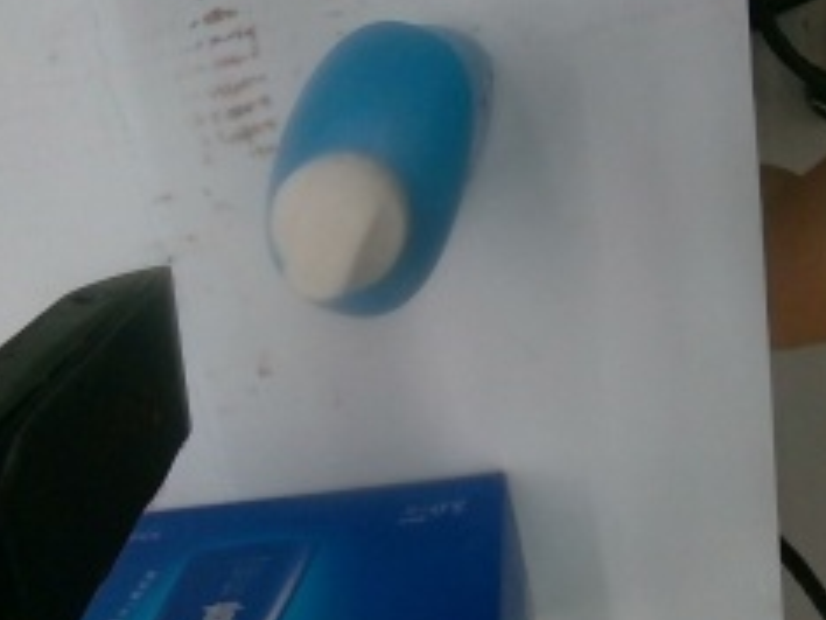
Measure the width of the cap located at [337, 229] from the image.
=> Probably around 1.3 in.
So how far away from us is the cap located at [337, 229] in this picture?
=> It's 7.1 in away.
